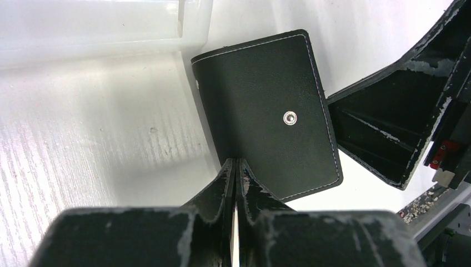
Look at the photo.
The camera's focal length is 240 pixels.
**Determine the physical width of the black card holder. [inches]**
3.0 inches

